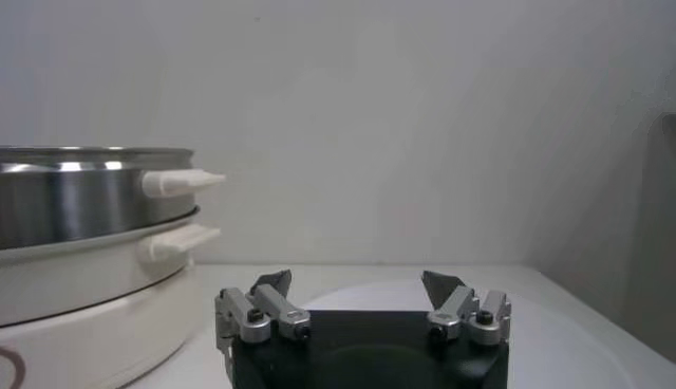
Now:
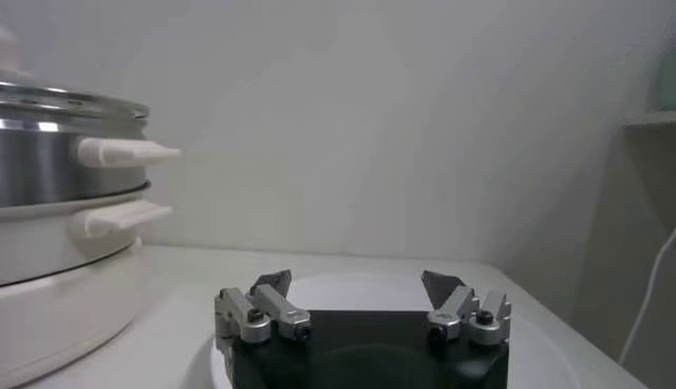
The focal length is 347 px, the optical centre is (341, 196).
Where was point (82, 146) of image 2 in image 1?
[145, 179]
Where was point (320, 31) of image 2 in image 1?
[342, 50]
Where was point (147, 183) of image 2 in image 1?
[196, 208]
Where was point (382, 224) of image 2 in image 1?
[415, 232]
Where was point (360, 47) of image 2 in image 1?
[382, 61]
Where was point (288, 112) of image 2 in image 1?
[317, 130]
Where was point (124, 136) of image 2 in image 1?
[175, 167]
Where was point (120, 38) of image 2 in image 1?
[159, 74]
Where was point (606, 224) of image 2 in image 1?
[651, 219]
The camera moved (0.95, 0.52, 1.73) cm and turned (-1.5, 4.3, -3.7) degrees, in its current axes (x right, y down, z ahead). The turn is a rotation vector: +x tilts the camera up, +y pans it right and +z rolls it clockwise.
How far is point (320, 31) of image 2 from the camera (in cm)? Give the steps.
Match in image 1: (342, 50)
Lens distortion: small
Corrected for the turn = (342, 50) rotated by (1.5, -4.3, 3.7) degrees = (326, 38)
Disparity in y = 38 - 31 = 7 px, too small to triangulate
Depth ≈ 59.0 cm
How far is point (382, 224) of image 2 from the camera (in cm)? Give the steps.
Match in image 1: (415, 232)
Lens distortion: small
Corrected for the turn = (415, 232) rotated by (1.5, -4.3, 3.7) degrees = (386, 226)
Disparity in x = 386 - 382 = 4 px, too small to triangulate
Depth ≈ 63.7 cm
